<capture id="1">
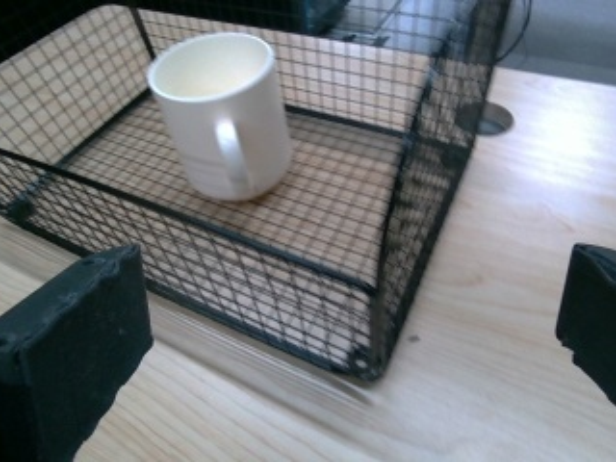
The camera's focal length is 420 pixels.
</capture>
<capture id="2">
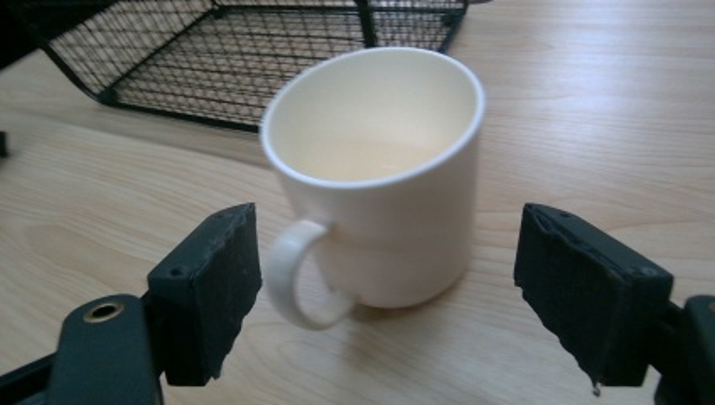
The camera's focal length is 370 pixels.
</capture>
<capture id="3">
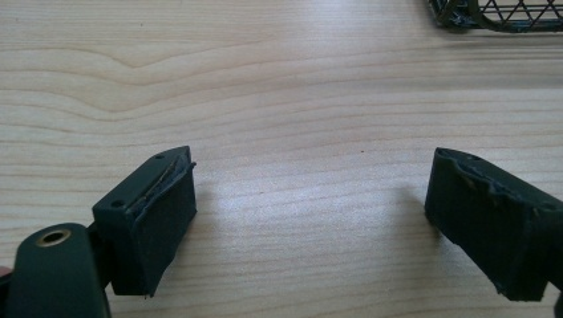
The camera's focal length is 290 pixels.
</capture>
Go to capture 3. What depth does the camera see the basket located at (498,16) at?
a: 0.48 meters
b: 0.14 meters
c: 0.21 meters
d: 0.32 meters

b

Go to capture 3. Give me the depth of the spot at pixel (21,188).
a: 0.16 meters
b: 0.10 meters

b

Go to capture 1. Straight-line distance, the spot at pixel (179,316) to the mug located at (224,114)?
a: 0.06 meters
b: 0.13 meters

b

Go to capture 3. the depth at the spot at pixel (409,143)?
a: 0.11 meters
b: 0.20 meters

a

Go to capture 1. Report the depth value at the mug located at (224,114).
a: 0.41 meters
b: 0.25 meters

b

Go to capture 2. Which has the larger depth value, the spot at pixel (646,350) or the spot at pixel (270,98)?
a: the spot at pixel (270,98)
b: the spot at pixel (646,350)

a

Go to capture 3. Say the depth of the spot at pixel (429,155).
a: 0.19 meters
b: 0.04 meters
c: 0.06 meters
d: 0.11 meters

d

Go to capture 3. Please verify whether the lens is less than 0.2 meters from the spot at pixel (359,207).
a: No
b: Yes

b

